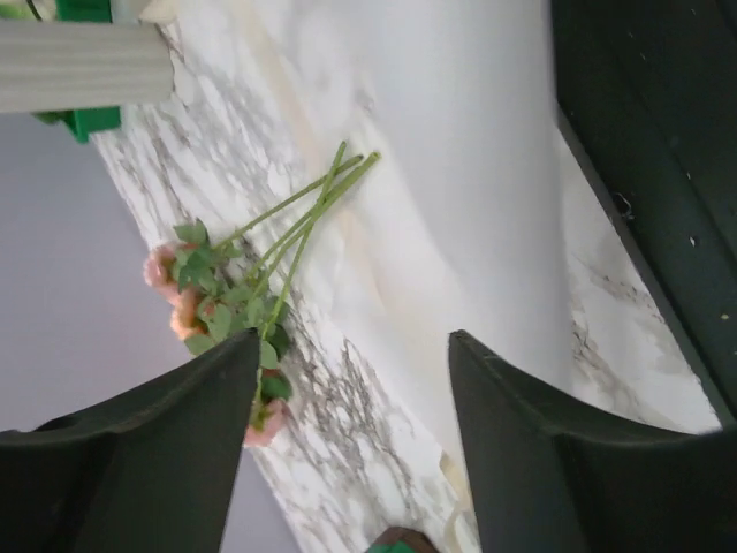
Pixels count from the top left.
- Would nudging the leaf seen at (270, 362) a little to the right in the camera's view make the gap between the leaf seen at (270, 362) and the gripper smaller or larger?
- smaller
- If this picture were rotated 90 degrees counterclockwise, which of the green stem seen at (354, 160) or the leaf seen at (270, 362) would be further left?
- the green stem
